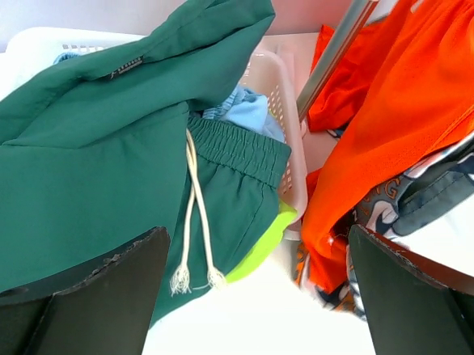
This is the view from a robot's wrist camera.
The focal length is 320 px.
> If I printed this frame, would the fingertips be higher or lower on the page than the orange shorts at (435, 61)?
lower
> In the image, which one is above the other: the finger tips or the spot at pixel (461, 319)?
the finger tips
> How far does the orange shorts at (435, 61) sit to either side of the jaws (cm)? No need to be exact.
14 centimetres right
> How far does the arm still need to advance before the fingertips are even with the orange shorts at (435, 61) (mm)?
149 millimetres
